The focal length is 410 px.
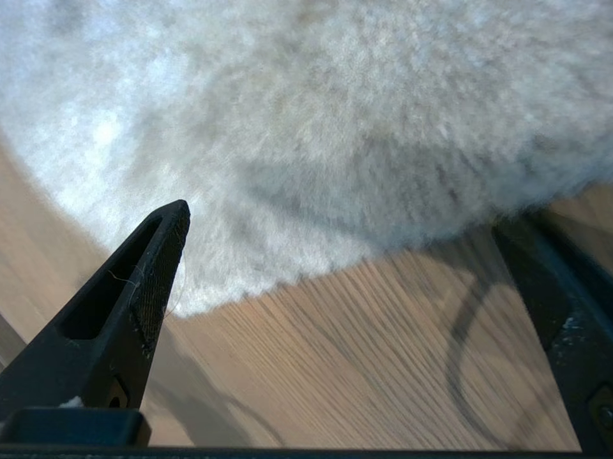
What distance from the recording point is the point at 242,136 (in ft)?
0.550

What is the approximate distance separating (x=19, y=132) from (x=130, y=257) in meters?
0.255

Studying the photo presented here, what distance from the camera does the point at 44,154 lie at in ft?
0.904

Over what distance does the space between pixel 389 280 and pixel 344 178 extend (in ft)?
0.147

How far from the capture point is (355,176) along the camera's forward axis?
0.147m

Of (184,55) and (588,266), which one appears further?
(184,55)

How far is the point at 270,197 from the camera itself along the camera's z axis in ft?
0.575

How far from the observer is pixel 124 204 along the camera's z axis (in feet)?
0.804

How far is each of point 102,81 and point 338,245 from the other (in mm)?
144

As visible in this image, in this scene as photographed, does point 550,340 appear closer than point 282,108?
Yes

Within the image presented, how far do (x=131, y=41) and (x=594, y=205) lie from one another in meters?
0.185

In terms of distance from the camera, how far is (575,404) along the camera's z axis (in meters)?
0.082

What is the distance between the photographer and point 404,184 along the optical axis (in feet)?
0.449

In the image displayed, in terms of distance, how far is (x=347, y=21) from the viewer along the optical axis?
121mm

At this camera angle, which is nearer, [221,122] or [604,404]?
[604,404]

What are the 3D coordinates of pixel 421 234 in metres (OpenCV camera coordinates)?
(0.040, 0.002, 0.141)

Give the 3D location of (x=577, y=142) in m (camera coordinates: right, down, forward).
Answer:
(0.069, -0.022, 0.103)

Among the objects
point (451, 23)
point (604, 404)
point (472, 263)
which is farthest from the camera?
point (472, 263)

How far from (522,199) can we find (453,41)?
0.048 meters

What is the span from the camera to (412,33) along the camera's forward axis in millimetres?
113

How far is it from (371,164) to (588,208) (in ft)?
0.212

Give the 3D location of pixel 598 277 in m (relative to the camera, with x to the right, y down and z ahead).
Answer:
(0.060, 0.010, 0.083)

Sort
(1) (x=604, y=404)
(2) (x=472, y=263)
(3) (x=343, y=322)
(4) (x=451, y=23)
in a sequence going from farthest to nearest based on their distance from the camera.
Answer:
(3) (x=343, y=322), (2) (x=472, y=263), (4) (x=451, y=23), (1) (x=604, y=404)
